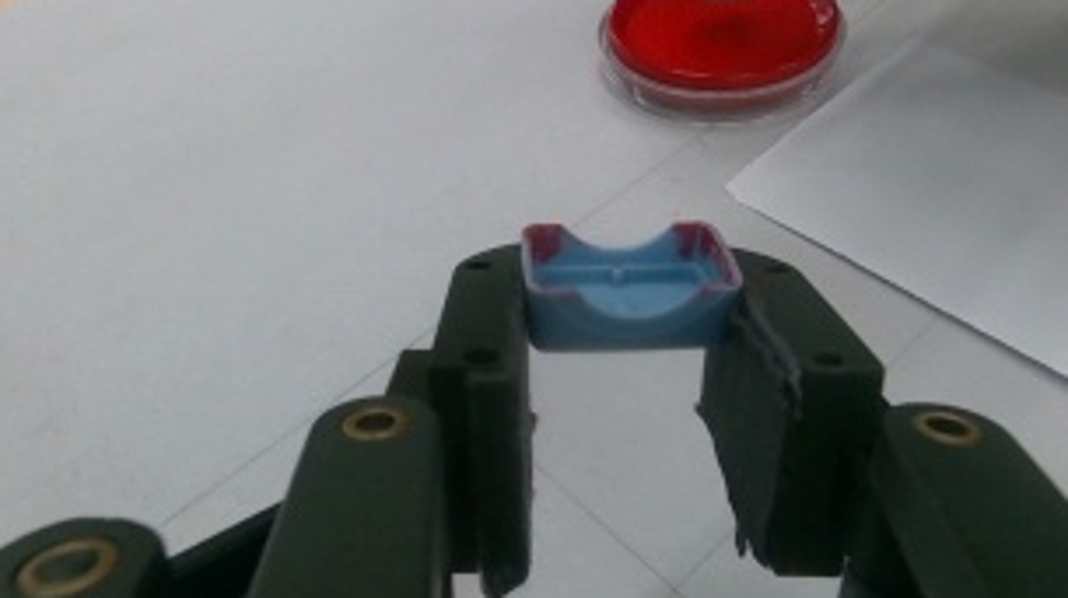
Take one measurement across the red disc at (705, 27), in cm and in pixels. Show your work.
Actual size ≈ 7.3 cm
Edges: (607, 27), (838, 27)
Apparent size = 838 − 607 = 231 px
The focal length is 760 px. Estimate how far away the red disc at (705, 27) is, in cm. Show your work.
Depth = focal length × actual size ÷ apparent size = 760 × 7.3 ÷ 231 = 24.0 cm
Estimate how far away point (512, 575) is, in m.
0.088
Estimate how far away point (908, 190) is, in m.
0.210
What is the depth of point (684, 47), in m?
0.241
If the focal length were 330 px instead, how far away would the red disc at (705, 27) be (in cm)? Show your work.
Depth = focal length × actual size ÷ apparent size = 330 × 7.3 ÷ 231 = 10.4 cm
